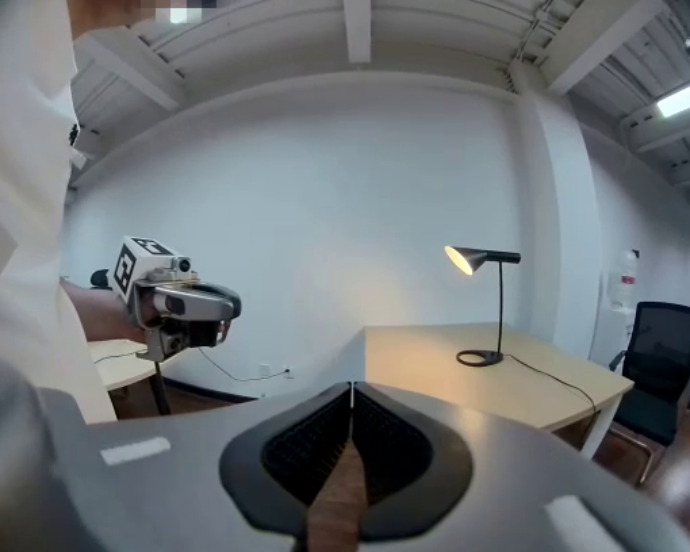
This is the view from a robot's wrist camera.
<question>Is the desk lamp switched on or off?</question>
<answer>The desk lamp is switched on.</answer>
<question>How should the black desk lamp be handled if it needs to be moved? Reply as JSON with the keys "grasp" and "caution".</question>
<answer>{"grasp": "hold the thin upright stem near the base and keep it vertical", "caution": "avoid the shade, which may be hot, and do not pull on the cord"}</answer>
<question>What's the camera depth reading for the point at (467, 260)? Roughly is fine.</question>
<answer>0.7 m</answer>
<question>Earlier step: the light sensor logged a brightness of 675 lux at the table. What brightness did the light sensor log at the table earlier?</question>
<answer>675 lux</answer>
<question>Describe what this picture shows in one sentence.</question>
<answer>A wide-angle view from a gripper shows a white-walled room with a black lamp on a light wooden table, an office chair on the right, and a person on the left holding another gripper device with a marker cube on it.</answer>
